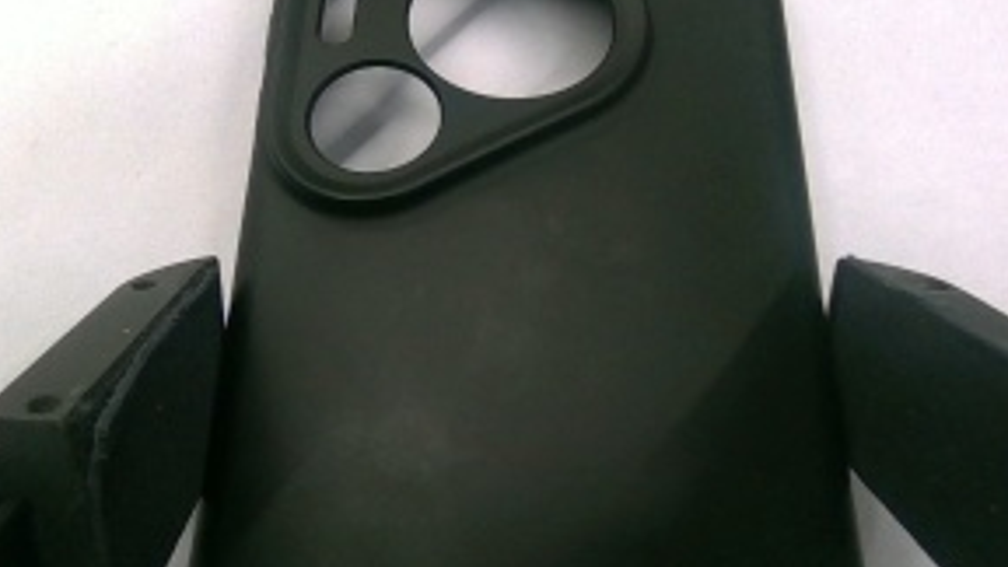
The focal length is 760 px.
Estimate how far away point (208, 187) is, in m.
0.115
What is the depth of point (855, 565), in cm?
7.9
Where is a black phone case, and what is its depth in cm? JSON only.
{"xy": [530, 509], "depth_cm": 7.9}
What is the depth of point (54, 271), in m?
0.110
